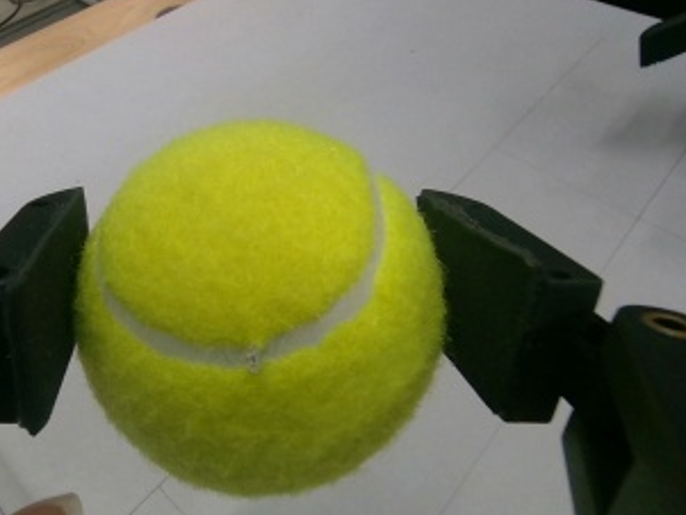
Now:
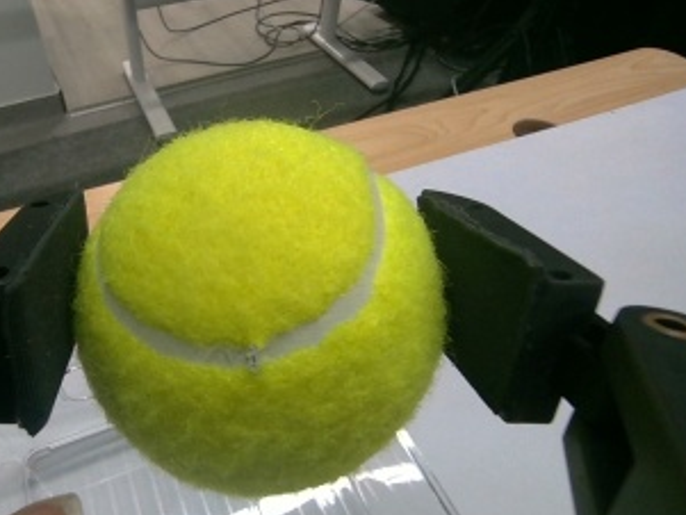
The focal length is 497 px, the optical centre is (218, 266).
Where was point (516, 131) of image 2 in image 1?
[158, 15]
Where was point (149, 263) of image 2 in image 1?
moved
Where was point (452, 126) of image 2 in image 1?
[99, 29]
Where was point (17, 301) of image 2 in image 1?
on the gripper
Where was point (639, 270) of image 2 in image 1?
[242, 113]
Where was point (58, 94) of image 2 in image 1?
out of view
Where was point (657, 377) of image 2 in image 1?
on the gripper
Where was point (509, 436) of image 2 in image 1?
hidden
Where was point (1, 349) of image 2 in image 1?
on the gripper
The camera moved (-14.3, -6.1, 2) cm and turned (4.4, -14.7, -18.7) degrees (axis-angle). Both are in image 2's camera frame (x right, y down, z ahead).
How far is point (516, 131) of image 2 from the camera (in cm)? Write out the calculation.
In image 1: (158, 15)
Lens distortion: small
Without the rotation = (158, 15) rotated by (-4.4, 14.7, 18.7) degrees = (361, 71)
Shift in x = 361 − 516 = -155 px
Pixels from centre = 361 − 218 = 143 px
Depth = (focal length × move right − pixels from centre × move ahead) / shift = (497 × (-14.3) − 143 × 2) / (-155) = (-7107.1 − 286) / (-155) = -7393.1 / (-155) = 47.7 cm
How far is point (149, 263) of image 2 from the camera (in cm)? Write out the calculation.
In image 1: it moved, so can't triangulate
Estimated depth ≈ 8.2 cm
